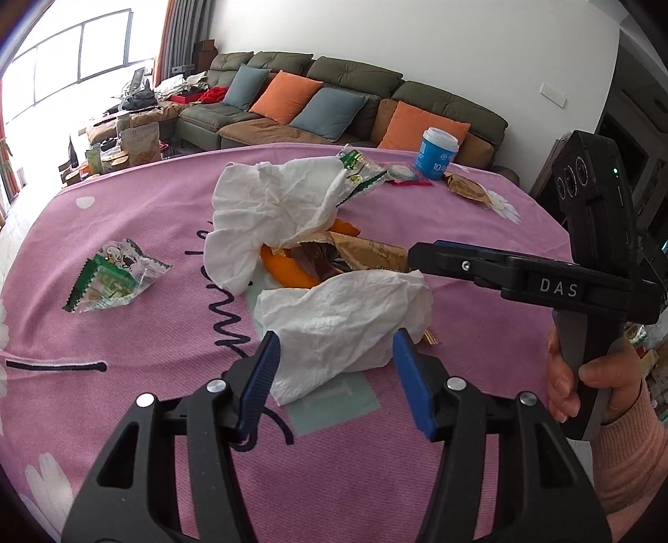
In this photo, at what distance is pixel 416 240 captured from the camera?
0.222 metres

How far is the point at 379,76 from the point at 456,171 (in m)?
1.260

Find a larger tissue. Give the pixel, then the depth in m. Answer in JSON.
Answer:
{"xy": [272, 209], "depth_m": 0.153}

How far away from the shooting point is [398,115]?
1146 mm

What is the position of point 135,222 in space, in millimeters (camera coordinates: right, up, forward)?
(-159, 37, 154)

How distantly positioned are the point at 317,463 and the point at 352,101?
1530 mm

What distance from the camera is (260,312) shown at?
0.125 m

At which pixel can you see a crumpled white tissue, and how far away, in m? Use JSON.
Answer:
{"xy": [342, 322], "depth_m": 0.112}

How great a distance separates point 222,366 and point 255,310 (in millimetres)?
35

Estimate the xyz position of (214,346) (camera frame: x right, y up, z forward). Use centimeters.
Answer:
(-6.2, -3.9, 11.5)

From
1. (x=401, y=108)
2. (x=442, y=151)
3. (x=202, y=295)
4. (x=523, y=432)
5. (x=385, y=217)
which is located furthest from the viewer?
(x=401, y=108)

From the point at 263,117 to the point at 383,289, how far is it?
171.7cm

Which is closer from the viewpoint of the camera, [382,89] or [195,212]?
[195,212]

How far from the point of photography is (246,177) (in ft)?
0.517

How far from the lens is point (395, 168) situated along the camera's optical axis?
1.056 feet

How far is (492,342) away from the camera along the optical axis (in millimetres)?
159

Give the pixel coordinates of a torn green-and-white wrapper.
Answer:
[113, 280]

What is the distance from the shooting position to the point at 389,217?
23.6 centimetres

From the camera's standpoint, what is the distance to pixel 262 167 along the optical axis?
0.520 ft

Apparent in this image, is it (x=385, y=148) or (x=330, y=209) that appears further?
(x=385, y=148)
